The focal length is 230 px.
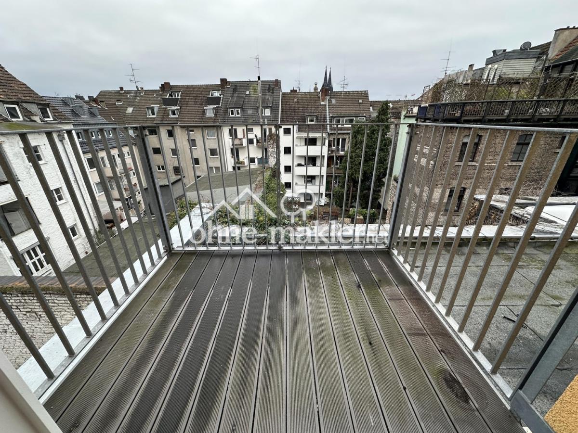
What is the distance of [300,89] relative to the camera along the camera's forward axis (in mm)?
19016

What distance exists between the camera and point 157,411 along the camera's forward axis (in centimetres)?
109

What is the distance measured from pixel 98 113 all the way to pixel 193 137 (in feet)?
20.4

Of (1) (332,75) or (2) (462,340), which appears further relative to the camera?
(1) (332,75)

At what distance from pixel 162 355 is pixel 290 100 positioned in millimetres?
17721

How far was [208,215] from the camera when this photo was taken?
2.95 meters

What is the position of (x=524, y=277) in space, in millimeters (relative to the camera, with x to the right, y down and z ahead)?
(2092, 541, 2037)

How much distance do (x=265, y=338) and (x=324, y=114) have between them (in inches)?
635

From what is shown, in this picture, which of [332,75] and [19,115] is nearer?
[19,115]

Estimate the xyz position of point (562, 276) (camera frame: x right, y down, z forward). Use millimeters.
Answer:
(2449, 537, 2057)

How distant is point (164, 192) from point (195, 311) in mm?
4988

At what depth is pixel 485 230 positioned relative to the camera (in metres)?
2.74

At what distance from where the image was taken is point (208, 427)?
3.39 feet

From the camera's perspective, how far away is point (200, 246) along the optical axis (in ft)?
7.78

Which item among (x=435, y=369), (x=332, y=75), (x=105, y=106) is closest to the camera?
(x=435, y=369)

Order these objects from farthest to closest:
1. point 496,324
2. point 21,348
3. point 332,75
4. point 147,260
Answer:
1. point 332,75
2. point 21,348
3. point 147,260
4. point 496,324

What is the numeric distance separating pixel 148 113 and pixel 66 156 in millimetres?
21813

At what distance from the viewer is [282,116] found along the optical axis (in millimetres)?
16281

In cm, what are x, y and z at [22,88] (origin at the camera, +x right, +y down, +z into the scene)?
(-331, -159, 285)

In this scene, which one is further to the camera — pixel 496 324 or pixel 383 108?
pixel 383 108

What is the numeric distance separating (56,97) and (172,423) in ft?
65.7

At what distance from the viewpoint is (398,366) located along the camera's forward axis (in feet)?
4.20

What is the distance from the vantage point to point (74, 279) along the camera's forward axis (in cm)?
322
